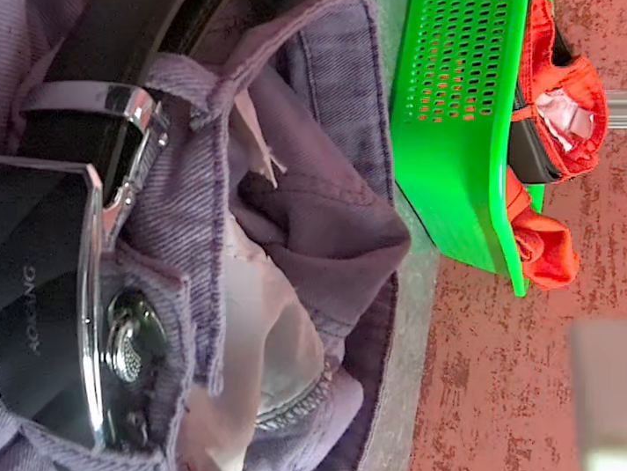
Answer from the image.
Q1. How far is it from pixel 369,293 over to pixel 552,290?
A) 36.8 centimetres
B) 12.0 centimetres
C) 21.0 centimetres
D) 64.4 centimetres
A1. D) 64.4 centimetres

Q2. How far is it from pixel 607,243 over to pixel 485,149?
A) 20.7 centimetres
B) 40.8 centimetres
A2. B) 40.8 centimetres

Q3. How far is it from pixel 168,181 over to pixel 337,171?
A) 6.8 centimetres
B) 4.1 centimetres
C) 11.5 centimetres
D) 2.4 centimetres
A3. C) 11.5 centimetres

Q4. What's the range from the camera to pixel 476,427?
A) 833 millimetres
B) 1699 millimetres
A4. A) 833 millimetres

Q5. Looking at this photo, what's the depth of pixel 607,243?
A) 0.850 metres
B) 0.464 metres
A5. A) 0.850 metres

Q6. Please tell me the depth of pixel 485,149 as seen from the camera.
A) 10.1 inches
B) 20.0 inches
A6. B) 20.0 inches

